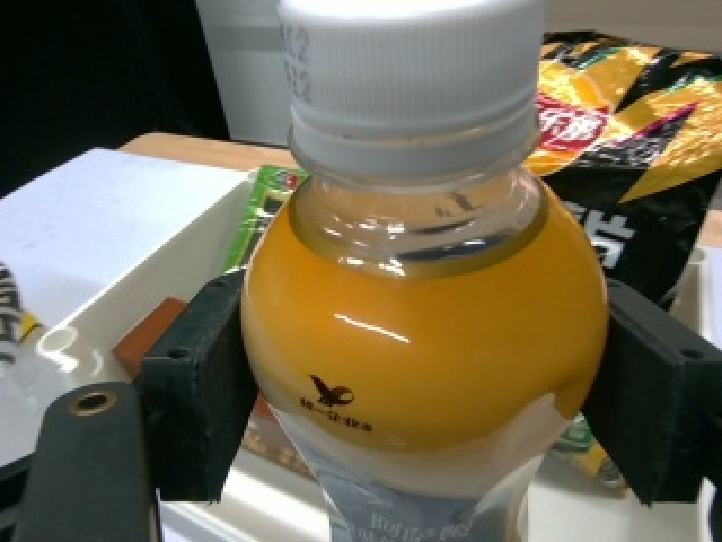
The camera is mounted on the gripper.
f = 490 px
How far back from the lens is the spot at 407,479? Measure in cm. 6.9
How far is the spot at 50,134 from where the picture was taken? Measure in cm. 133.3
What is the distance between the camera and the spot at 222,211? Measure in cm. 33.7
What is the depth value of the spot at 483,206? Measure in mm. 63
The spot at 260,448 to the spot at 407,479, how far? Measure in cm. 20.5
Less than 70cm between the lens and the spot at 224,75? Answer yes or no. No.
